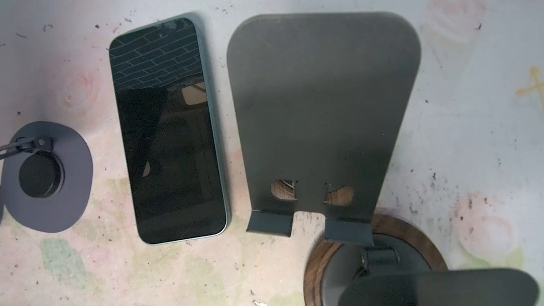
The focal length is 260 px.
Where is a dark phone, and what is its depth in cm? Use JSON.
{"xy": [160, 77], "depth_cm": 18.8}
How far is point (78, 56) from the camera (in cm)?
20.7
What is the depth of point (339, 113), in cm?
10.4
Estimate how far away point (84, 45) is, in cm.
20.6
